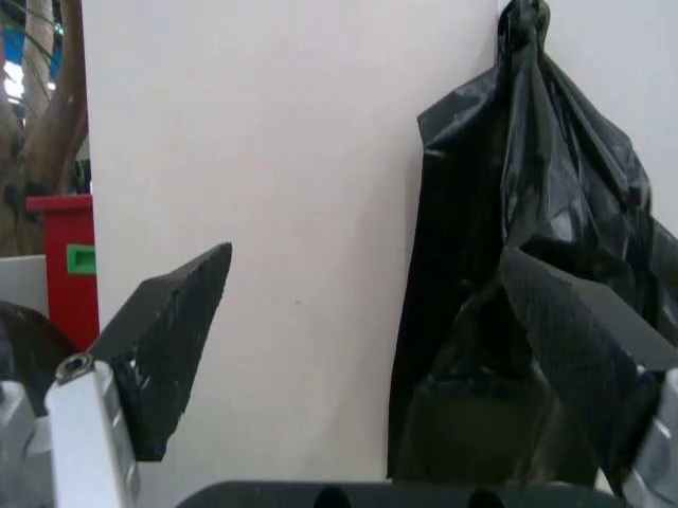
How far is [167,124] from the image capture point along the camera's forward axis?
455mm

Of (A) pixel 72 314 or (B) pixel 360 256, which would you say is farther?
(A) pixel 72 314

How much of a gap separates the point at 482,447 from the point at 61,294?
71.5 cm

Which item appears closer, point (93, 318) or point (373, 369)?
point (373, 369)

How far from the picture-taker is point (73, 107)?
0.73m

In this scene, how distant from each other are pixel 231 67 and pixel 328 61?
129mm

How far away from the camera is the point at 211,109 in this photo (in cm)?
45.6

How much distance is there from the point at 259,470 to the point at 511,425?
1.187 feet

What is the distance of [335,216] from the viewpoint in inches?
18.99

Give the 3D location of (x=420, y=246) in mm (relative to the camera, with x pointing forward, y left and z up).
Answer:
(431, -104, 11)

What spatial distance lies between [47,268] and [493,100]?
0.75 metres

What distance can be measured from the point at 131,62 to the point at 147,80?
0.084 ft

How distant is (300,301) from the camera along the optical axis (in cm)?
49.3

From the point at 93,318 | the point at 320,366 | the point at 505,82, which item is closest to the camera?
the point at 505,82

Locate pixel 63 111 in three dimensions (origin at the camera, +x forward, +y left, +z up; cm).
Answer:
(73.9, 60.0, 24.0)

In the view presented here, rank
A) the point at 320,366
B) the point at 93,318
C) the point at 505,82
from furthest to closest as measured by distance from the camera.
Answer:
the point at 93,318, the point at 320,366, the point at 505,82

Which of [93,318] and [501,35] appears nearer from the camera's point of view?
[501,35]

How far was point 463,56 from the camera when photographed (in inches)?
18.33

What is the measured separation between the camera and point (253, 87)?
45.6 centimetres

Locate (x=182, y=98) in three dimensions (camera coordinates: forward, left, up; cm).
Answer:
(45.2, 20.6, 15.8)

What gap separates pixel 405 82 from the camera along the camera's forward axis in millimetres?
466

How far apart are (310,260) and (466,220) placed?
0.21 meters

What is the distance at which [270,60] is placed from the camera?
0.45 m
